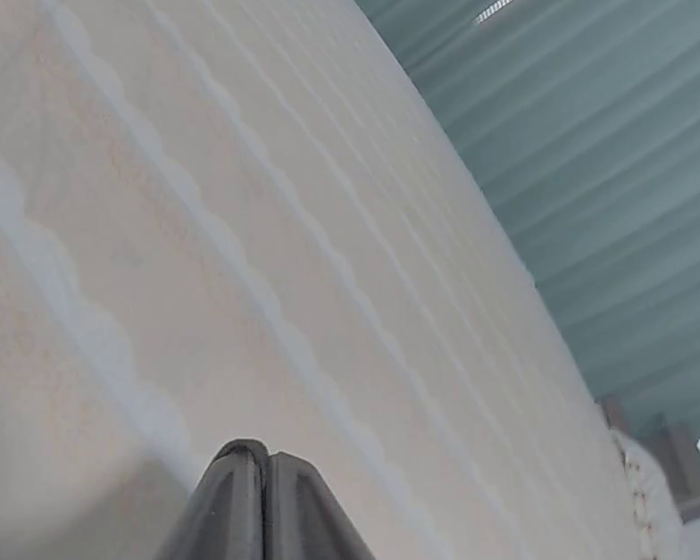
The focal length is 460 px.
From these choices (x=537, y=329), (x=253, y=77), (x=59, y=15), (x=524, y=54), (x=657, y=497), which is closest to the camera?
(x=59, y=15)

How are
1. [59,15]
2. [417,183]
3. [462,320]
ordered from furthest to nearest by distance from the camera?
1. [417,183]
2. [462,320]
3. [59,15]

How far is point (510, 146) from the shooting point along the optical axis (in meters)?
1.394

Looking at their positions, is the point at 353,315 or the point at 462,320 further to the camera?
the point at 462,320

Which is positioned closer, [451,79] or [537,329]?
[537,329]

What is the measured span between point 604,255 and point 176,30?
1542mm

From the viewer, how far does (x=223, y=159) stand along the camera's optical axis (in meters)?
0.219

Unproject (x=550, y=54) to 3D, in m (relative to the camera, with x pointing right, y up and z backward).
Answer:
(0.621, 0.652, -1.256)

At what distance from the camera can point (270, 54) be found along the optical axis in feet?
1.137

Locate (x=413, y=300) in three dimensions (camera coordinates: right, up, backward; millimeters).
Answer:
(49, -16, -356)

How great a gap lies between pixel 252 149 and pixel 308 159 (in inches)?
2.66

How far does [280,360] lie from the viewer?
0.190 meters

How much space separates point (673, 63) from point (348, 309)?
4.862 feet

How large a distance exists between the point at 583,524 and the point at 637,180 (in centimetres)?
116.4

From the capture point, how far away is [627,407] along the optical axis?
1.681 m

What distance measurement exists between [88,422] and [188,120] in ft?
0.505

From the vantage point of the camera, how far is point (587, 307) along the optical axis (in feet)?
5.067

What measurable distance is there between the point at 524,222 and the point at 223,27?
135.2 centimetres

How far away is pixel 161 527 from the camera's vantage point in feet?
0.375

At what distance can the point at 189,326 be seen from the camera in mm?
155

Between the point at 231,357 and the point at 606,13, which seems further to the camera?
the point at 606,13

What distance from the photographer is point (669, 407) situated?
64.79 inches

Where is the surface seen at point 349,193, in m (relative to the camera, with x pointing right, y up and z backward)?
(0.000, 0.064, -0.343)
